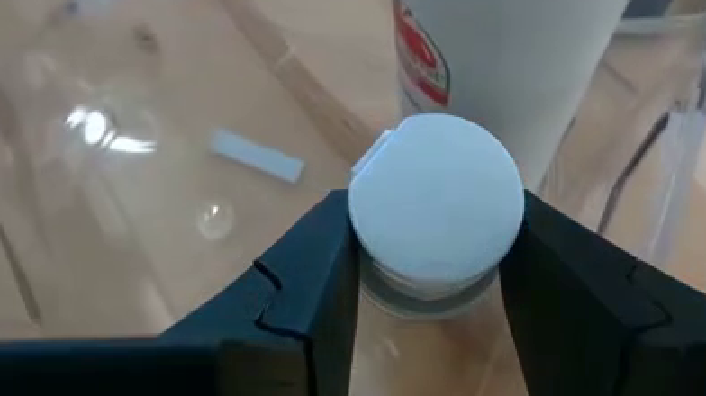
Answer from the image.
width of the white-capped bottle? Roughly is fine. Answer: 3 cm
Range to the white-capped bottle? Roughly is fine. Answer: 9 cm
